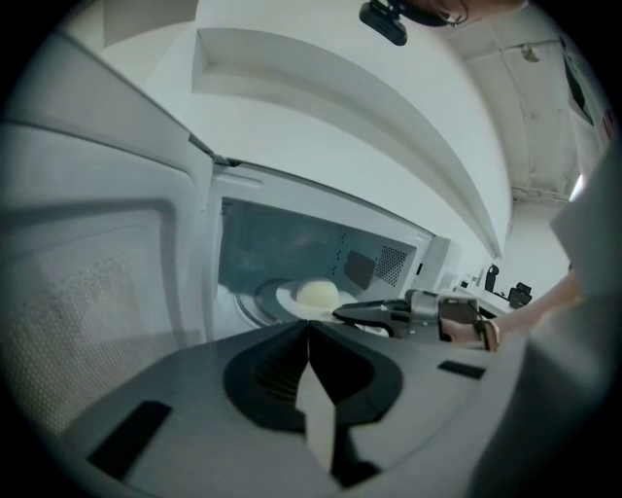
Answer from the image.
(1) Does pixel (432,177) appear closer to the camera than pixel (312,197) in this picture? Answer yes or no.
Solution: No.
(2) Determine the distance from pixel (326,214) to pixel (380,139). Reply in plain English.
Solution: It's about 60.8 centimetres.
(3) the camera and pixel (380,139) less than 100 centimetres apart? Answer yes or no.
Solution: Yes.
